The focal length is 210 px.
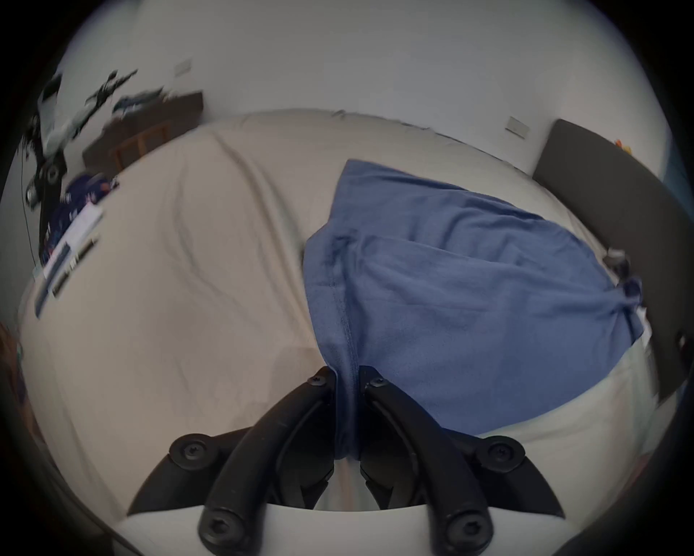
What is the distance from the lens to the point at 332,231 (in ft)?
0.653

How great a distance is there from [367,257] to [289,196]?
4.63 inches

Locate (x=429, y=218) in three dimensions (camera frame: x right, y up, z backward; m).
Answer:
(0.103, 0.075, -0.238)

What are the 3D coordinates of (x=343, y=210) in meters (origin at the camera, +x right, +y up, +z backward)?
(-0.004, 0.078, -0.224)

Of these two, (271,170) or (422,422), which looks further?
(271,170)

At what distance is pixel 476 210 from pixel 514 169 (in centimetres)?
97.6

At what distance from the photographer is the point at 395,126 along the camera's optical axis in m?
0.694

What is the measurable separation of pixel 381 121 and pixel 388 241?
2.761 ft

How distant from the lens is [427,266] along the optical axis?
0.187 meters

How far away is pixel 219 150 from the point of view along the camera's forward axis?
335 mm

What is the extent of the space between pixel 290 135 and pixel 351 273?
17.49 inches

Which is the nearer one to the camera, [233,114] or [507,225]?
[507,225]

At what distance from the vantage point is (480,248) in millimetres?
220

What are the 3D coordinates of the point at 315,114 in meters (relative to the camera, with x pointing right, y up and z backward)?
(-0.135, 0.687, -0.678)

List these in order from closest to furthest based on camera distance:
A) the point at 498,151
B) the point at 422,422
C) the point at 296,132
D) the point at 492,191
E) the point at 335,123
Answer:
the point at 422,422 → the point at 492,191 → the point at 296,132 → the point at 335,123 → the point at 498,151

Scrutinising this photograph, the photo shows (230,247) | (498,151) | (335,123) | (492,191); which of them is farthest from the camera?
(498,151)

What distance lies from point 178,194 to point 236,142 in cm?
25.4

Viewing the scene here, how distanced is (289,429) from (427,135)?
0.959 metres

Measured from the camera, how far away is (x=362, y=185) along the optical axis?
0.267 metres

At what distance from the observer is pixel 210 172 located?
25.7 cm

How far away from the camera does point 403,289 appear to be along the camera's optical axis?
0.169m

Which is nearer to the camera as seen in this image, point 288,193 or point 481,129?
point 288,193

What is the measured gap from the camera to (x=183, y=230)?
16.8 cm
